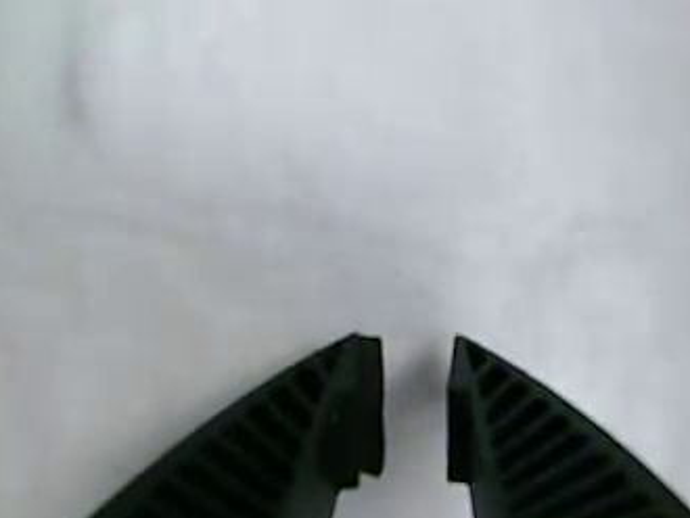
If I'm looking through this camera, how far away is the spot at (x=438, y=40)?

That's 15.4 cm.

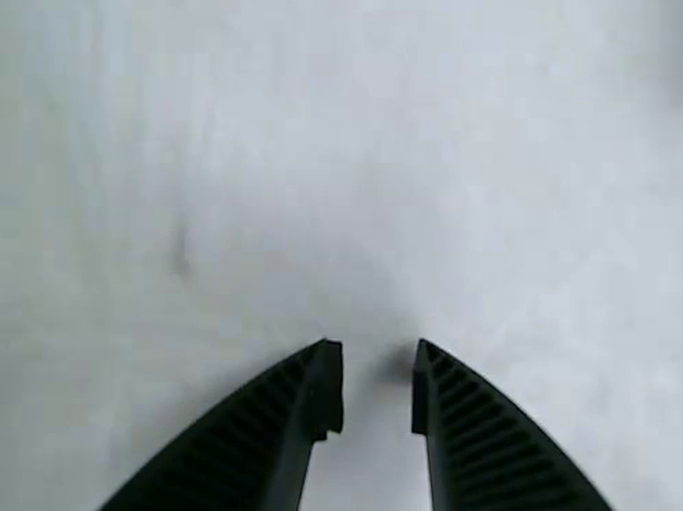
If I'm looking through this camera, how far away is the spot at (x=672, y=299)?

That's 15.5 cm.

